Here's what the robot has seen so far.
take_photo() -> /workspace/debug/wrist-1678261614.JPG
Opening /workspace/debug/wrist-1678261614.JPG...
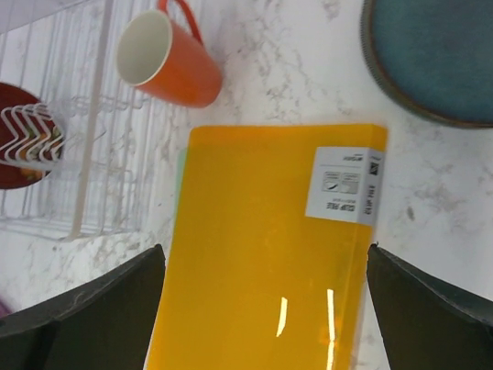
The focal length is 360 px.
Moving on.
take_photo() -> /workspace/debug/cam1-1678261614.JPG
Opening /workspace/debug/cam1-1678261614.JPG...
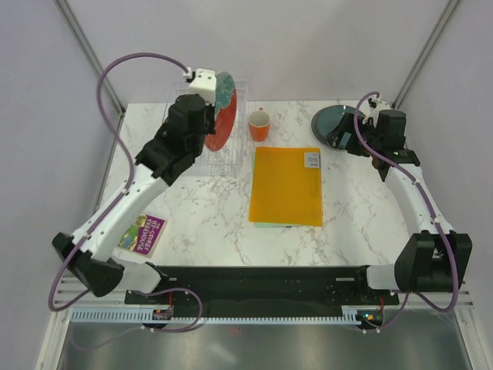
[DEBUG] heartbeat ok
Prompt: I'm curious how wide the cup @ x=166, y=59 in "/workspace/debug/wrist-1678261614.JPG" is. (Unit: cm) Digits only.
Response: 9.7

